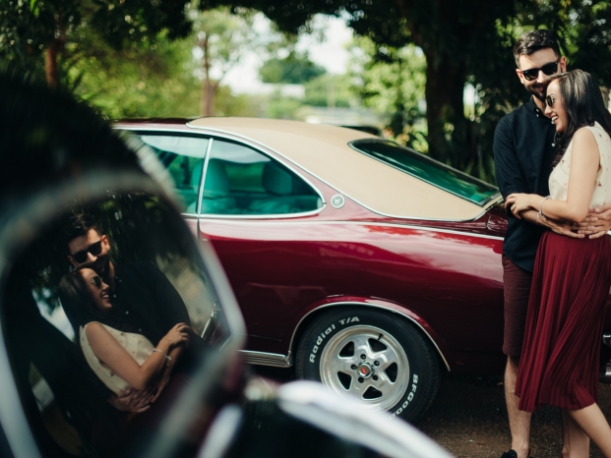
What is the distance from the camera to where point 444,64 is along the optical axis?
896cm

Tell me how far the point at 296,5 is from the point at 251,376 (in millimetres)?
9352

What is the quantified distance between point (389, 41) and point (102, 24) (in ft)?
16.7

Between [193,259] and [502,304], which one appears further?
[502,304]

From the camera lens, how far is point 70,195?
3.40 ft

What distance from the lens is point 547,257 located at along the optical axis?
112 inches

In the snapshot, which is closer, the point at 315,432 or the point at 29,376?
the point at 29,376

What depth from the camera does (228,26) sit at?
39765 mm

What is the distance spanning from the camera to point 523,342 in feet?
9.68

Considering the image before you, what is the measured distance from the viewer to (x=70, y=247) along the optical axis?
101 cm

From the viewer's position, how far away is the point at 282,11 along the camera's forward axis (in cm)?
1019

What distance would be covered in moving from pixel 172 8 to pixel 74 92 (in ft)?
29.5

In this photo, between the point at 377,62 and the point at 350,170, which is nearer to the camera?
the point at 350,170

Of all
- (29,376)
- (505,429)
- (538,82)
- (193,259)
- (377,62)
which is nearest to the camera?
(29,376)

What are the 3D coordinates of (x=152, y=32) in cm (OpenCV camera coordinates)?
(-219, -282, 951)

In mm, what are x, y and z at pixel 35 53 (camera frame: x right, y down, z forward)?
(-3127, -2037, 7654)

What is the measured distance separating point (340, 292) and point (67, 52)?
20474 millimetres

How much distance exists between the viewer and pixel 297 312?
356 cm

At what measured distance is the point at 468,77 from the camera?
8242 millimetres

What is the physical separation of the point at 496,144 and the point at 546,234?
0.47m

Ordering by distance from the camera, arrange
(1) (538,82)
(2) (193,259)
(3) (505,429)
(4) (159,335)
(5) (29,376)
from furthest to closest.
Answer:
(3) (505,429) → (1) (538,82) → (2) (193,259) → (4) (159,335) → (5) (29,376)

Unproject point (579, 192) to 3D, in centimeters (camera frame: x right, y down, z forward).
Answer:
(109, -15, 267)

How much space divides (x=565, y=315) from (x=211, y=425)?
2091 mm
